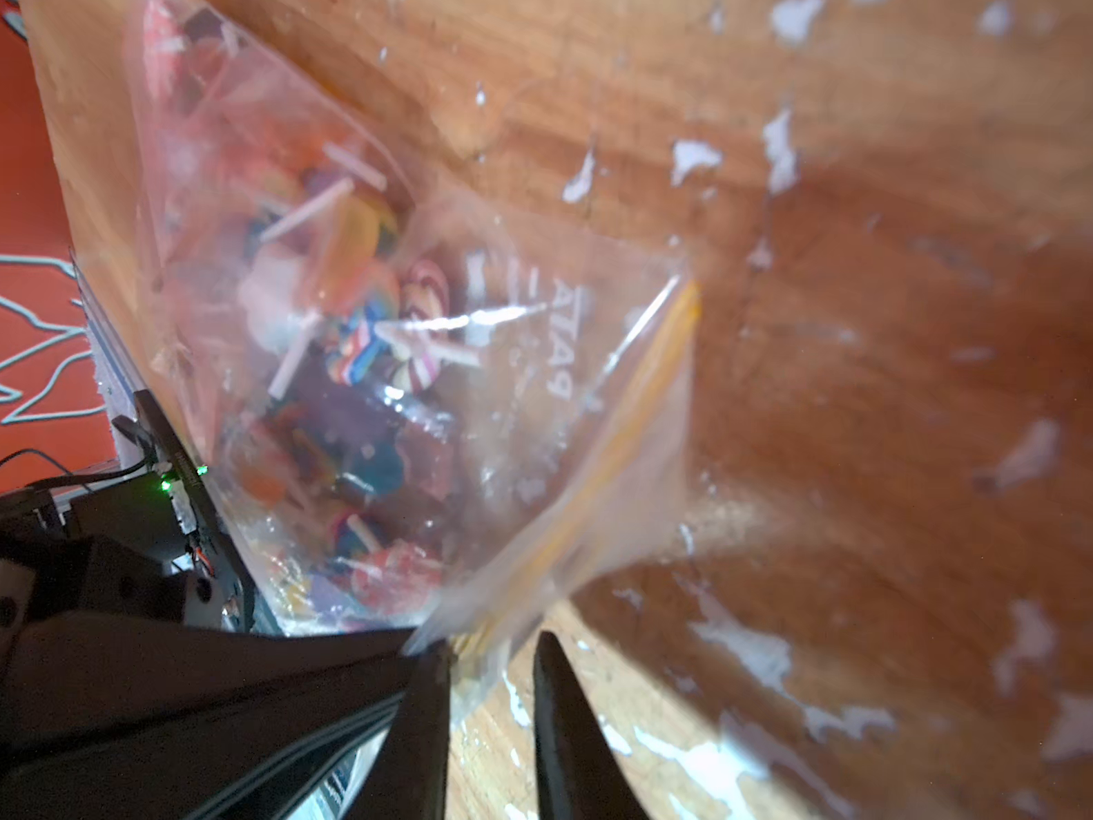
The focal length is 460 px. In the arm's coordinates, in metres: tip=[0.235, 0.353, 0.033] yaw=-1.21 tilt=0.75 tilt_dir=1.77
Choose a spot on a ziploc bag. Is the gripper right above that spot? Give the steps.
Ziploc bag: pixel (422, 358)
Going straight down, the gripper lands at: (540, 616)
Offset right in the picture ~ -0.034 m
Offset up in the picture ~ 0.050 m
Picture right, in the arm's axes = (cos(yaw), sin(yaw)) = (cos(-1.21), sin(-1.21)) = (0.353, -0.936)
Picture up, in the arm's axes = (-sin(yaw), cos(yaw)) = (0.936, 0.353)
Move = offset right * picture right + offset up * picture up = -0.034 * (0.353, -0.936) + 0.050 * (0.936, 0.353) = (0.035, 0.049) m
Goal = tip + move = (0.235, 0.353) + (0.035, 0.049) = (0.270, 0.402) m
Length of the move = sqrt(0.035**2 + 0.049**2) = 0.060 m
Lined up (within 0.02 m)? 0.060 >= 0.02, so no
